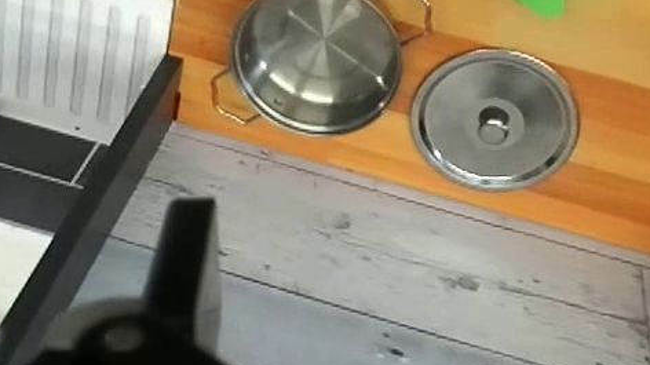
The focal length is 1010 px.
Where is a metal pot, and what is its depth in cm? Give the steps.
Pixel: (316, 61)
Endpoints: (230, 42), (401, 64)
Span in the image = √((401 - 230)² + (64 - 42)²) = 172 px
Actual span ≈ 9.9 cm
Distance from the camera = focal length × actual span / span in the image = 1010 × 9.9 / 172 = 58.1 cm
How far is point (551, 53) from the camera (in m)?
0.577
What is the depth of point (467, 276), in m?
0.576
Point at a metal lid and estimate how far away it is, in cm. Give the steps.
Pixel: (493, 109)
Endpoints: (412, 120), (577, 120)
Span in the image = 577 - 412 = 165 px
Actual span ≈ 9.6 cm
Distance from the camera = focal length × actual span / span in the image = 1010 × 9.6 / 165 = 58.8 cm
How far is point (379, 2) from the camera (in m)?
0.580
